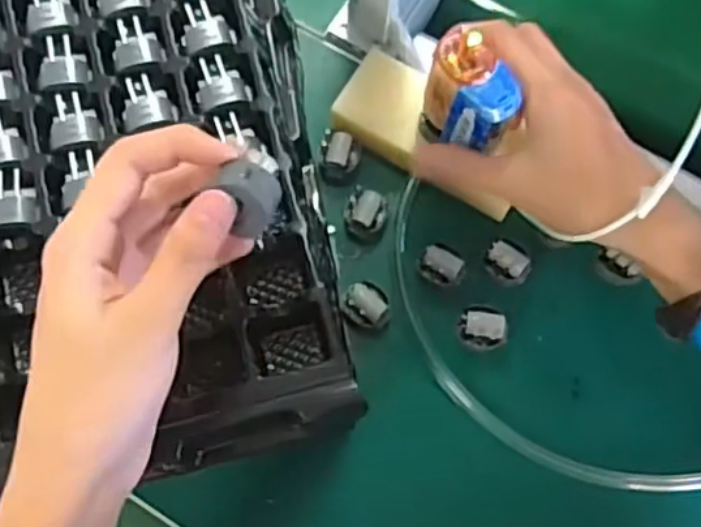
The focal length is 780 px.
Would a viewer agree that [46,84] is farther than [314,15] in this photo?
No

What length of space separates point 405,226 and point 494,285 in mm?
62

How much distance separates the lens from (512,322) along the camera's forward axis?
45.3cm

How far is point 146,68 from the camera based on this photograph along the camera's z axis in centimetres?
37.9

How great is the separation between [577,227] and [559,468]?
131 mm

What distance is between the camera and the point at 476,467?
43.8 cm

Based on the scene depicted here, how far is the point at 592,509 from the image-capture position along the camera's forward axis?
0.416 meters

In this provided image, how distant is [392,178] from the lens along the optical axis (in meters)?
0.482

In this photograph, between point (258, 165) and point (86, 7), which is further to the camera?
point (86, 7)

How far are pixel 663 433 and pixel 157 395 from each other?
285 mm

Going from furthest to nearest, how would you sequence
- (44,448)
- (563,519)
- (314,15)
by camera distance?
(314,15) → (563,519) → (44,448)

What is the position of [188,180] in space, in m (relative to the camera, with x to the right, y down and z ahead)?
(-0.063, -0.032, 0.298)

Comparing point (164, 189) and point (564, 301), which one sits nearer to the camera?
point (164, 189)

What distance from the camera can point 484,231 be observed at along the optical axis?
0.468 m

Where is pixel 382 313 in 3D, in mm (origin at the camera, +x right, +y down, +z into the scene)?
(17, 28, 439)

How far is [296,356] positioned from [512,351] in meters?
0.145

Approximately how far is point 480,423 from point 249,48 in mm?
237

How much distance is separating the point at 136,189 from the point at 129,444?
8.9cm

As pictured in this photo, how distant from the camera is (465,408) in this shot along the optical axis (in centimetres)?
44.3

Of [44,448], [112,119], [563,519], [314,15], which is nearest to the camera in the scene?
[44,448]

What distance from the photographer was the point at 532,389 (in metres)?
0.446

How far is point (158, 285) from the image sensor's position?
26.6 cm

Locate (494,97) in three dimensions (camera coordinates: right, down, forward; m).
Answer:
(0.069, -0.081, 0.384)
